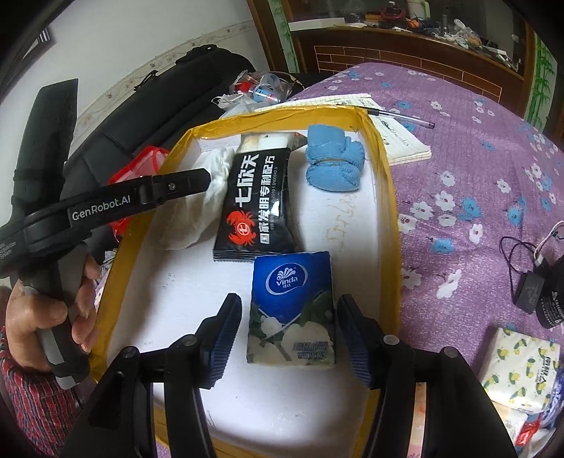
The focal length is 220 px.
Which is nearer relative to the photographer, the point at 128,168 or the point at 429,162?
the point at 429,162

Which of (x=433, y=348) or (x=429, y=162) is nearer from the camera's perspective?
(x=433, y=348)

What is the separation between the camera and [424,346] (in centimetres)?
11.6

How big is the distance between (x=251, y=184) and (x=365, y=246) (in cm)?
9.8

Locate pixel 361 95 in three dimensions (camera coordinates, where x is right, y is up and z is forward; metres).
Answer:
(0.120, 0.236, 0.275)

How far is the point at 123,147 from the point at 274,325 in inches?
40.12

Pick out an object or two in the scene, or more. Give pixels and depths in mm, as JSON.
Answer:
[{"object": "blue Vinda tissue pack", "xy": [293, 310], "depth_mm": 123}, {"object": "notebook", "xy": [398, 141], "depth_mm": 213}, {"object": "blue rolled cloth", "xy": [333, 165], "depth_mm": 166}, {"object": "black snack packet", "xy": [257, 204], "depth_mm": 155}]

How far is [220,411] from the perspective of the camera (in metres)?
0.117

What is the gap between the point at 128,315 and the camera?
16.5 centimetres

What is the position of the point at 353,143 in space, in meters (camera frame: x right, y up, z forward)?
(0.054, 0.082, 0.161)

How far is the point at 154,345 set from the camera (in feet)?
0.500

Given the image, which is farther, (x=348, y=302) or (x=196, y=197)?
(x=196, y=197)

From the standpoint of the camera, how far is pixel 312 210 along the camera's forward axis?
0.185 meters

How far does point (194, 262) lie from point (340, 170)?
0.495 feet

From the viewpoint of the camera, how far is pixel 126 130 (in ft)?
2.195

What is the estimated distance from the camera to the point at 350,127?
207 millimetres

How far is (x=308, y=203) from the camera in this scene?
18.9 centimetres

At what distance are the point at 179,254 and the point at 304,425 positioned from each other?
0.182 metres
